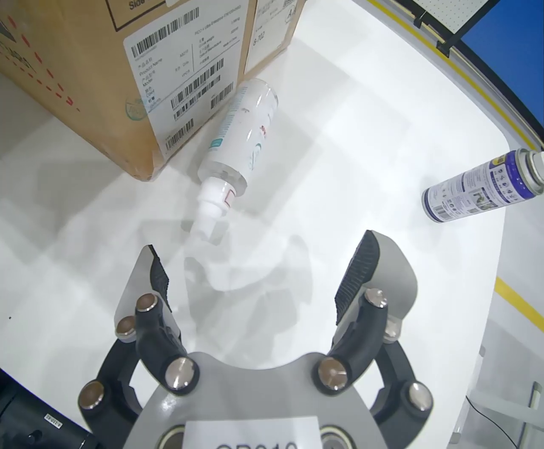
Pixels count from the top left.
what depth is the point at 158,279 at
I need it in centimeters. Just the number.
9.6
Please tell me the depth of the point at 122,389 as seen from the camera. I need it in centimeters. Just the number.
6.9
i need the depth for the point at 351,292
I need it in centimeters. Just the number.
8.8
the point at 163,353 further from lens than the point at 451,299
Answer yes or no.
No.
How far is the point at 397,396 from me, looking through this camera, in centimeters? Just the number.
6.4
